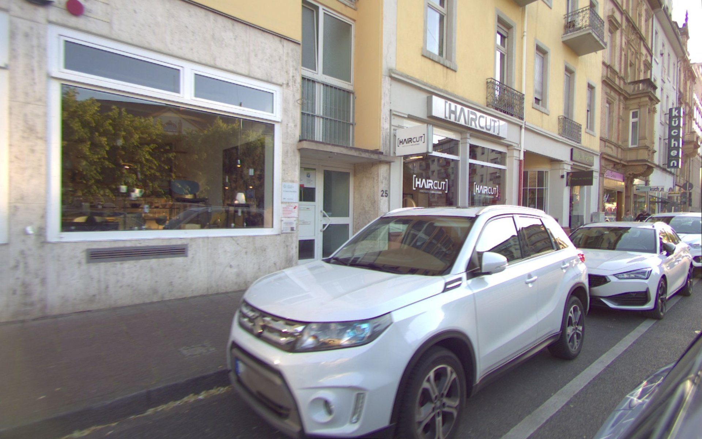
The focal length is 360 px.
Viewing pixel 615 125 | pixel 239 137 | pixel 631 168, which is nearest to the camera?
pixel 239 137

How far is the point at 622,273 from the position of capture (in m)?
5.35

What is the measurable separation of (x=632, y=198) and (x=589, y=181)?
11.0 m

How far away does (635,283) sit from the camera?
5284mm

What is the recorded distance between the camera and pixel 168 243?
5344 millimetres

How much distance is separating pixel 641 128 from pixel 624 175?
9.42 ft

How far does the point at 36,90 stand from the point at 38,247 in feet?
5.96

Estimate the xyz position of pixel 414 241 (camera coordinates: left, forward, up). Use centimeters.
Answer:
(-83, 444, -32)

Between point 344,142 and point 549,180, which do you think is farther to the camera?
point 549,180

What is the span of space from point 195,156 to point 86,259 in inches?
241

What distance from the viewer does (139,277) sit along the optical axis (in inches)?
202

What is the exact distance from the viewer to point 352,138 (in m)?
8.82

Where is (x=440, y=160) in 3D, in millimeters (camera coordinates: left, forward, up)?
(-4299, 16639, 2443)

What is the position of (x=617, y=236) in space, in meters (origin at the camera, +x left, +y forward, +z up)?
(-5.95, 7.97, -0.44)

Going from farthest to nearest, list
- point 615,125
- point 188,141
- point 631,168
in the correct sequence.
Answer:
point 631,168, point 615,125, point 188,141

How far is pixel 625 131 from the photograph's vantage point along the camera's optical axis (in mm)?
21580

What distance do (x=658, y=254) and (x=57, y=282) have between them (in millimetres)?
8620

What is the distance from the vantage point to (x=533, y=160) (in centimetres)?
1578

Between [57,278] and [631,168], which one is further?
[631,168]

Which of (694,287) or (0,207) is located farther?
(694,287)

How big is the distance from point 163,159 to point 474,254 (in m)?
14.5

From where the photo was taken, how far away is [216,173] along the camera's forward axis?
30.0ft

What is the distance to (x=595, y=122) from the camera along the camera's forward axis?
18024 millimetres
